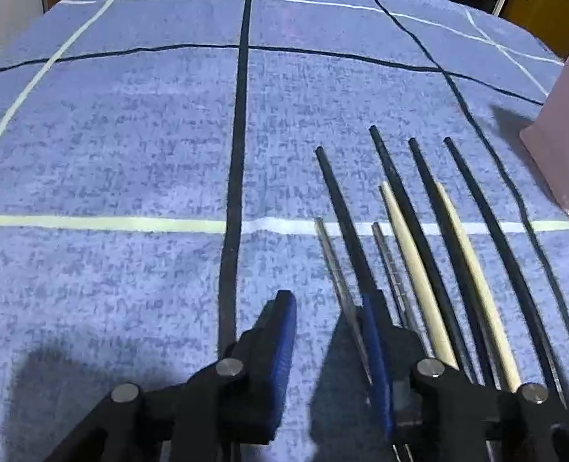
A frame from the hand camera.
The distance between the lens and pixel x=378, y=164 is 18 cm.
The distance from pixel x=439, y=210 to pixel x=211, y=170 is 11 cm.
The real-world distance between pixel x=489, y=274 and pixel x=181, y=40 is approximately 26 cm.
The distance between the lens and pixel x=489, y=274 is 14 cm.
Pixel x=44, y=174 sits 15 cm from the camera.
